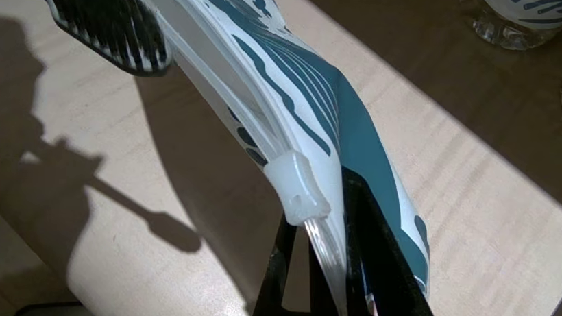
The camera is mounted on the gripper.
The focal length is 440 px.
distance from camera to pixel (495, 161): 0.249 metres.
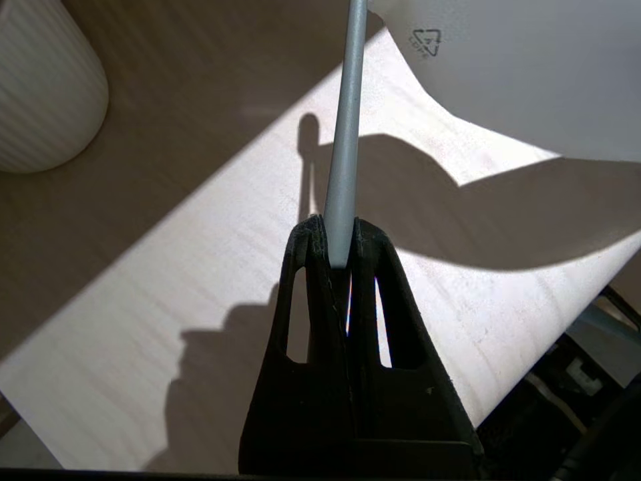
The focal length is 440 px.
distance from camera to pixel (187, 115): 0.246 metres.
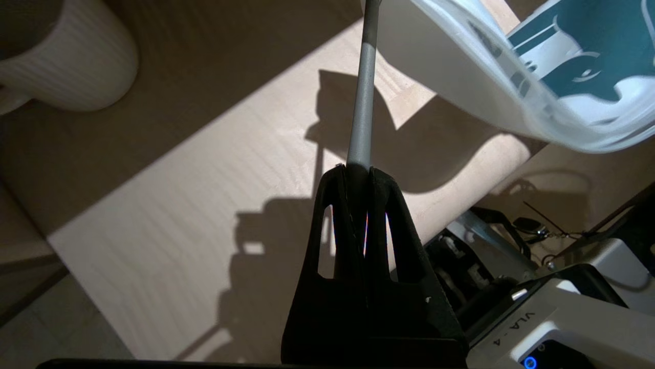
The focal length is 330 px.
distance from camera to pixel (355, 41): 0.307 metres.
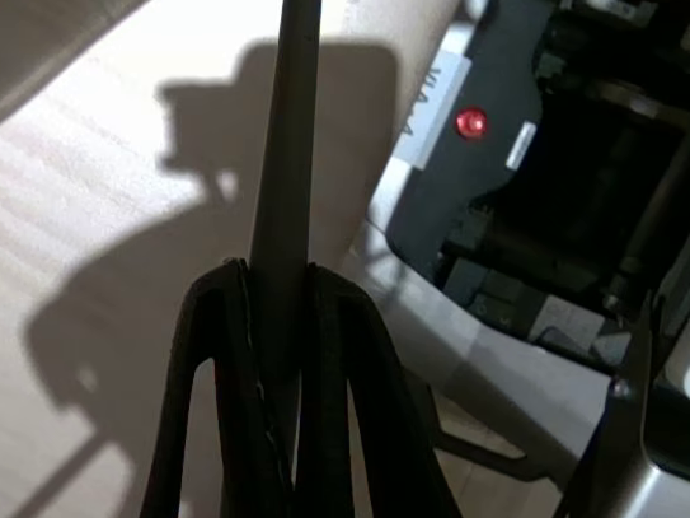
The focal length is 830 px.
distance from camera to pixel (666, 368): 0.395 metres.
